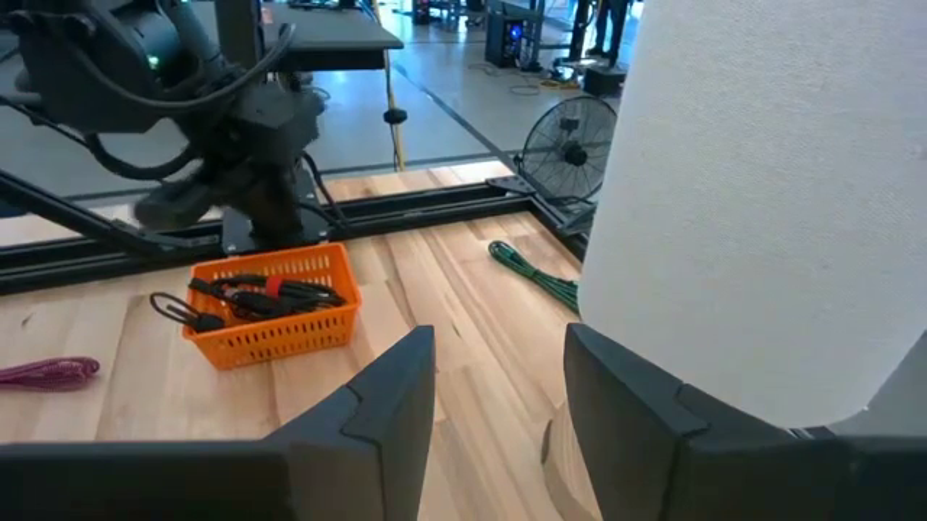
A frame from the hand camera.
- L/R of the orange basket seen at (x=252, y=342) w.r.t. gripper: left
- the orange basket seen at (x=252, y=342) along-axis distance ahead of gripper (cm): 27.2
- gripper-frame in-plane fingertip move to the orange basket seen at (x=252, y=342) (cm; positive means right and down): (-19.7, 15.8)
